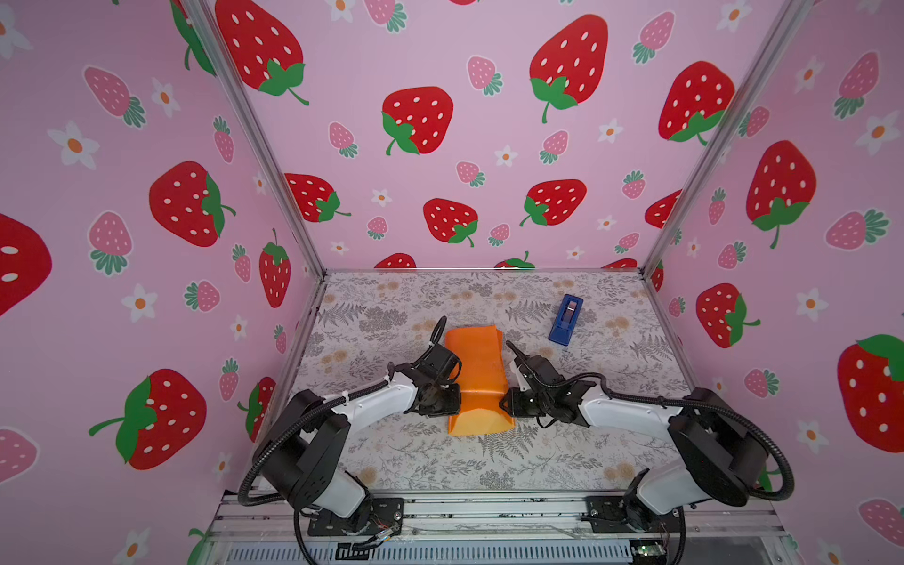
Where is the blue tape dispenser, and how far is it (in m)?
(561, 331), 1.010 m
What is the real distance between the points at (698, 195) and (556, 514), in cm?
95.1
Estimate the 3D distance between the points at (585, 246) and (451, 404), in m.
0.752
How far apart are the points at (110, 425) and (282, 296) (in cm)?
55.4
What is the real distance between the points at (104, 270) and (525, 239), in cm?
101.6
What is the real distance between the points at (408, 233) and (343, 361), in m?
0.468
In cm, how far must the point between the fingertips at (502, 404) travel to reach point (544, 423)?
11.8
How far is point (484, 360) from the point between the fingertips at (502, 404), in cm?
12.2
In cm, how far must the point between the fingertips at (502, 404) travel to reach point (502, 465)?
14.3
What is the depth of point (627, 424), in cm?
56.3
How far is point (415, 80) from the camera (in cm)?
82.1
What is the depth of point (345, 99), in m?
0.844
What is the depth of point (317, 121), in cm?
88.6
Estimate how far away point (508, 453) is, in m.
0.844
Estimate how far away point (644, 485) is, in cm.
63.4
